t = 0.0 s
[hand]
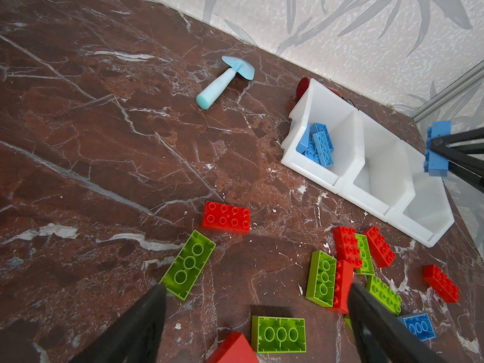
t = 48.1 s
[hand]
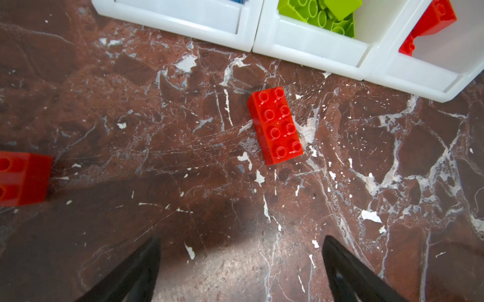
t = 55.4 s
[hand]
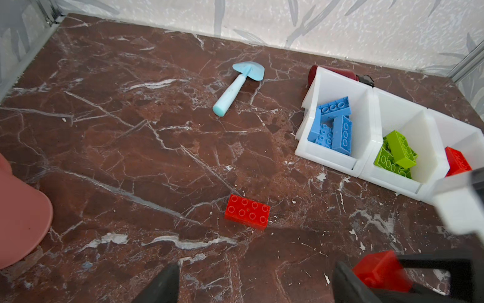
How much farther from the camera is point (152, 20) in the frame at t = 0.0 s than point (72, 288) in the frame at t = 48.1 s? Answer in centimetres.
29.9 cm.

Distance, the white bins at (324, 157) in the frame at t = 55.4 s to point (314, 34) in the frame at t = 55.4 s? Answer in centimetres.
40.3 cm.

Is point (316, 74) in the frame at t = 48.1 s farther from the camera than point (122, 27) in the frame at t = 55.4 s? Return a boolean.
False

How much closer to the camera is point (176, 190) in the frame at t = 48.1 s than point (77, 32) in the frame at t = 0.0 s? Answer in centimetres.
19.9 cm.

